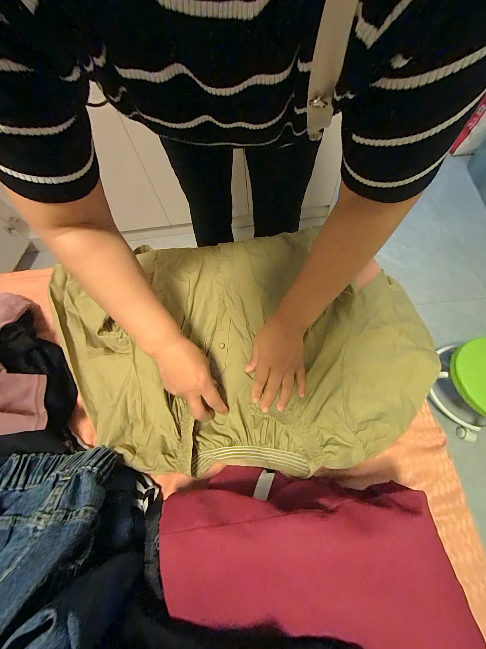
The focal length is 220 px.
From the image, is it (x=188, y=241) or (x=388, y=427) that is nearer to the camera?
(x=388, y=427)

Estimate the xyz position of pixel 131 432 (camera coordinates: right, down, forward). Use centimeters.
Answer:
(-17.4, 16.8, 34.8)

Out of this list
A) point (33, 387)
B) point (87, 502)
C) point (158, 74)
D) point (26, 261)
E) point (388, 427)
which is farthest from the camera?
point (26, 261)

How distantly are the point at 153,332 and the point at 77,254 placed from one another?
13.1 centimetres

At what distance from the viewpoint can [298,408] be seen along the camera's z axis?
1.163ft

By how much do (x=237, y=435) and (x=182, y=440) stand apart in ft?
0.273

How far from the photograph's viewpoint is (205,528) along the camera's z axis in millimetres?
227

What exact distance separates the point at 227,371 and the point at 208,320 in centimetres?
10.4

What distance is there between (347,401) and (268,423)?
129mm

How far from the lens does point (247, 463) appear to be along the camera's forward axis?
327mm

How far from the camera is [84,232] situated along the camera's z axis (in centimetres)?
26.8

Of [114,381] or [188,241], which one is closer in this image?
[114,381]

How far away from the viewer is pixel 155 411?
1.155 ft

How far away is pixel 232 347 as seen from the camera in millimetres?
412

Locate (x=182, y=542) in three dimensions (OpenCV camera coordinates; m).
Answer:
(-0.061, 0.220, 0.225)

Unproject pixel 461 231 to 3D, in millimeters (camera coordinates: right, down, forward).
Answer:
(1158, -491, 1180)

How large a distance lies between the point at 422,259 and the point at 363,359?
1.150 metres

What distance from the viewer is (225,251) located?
48.8 cm

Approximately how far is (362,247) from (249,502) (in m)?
0.335

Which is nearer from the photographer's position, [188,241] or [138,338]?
[138,338]

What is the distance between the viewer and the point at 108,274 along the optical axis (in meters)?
0.288

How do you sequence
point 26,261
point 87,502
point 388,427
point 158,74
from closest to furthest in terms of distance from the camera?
point 158,74
point 87,502
point 388,427
point 26,261

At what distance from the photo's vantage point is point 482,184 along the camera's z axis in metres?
1.215
